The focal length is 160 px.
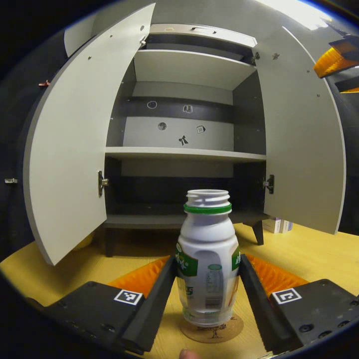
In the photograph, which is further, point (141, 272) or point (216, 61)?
point (216, 61)

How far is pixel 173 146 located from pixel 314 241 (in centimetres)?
73.7

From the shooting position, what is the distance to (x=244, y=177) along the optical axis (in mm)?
582

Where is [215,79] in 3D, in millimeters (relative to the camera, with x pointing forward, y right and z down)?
(600, 147, -538)

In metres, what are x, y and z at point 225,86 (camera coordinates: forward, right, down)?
(0.657, 0.210, -0.540)

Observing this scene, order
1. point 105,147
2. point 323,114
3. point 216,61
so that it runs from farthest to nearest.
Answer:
1. point 216,61
2. point 105,147
3. point 323,114

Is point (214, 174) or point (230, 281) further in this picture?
point (214, 174)

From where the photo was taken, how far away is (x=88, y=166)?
0.914 ft

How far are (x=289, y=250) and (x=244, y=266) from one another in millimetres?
440

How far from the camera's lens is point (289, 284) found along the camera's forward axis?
6.2 cm

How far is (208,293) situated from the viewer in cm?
10.1

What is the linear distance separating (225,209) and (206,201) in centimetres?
1.6

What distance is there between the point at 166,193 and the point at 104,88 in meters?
0.490

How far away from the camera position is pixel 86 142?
0.848ft

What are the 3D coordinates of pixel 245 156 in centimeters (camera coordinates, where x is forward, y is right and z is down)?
(41.9, 18.7, -7.4)

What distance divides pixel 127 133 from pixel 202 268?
674 mm

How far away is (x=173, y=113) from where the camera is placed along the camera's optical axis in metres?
0.676

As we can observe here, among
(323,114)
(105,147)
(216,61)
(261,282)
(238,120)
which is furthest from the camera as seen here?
(238,120)

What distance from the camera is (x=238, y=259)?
11.3 centimetres

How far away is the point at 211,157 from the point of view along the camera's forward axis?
460 mm

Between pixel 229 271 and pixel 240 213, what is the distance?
391mm

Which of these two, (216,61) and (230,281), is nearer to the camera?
(230,281)

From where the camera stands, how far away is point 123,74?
0.365 m
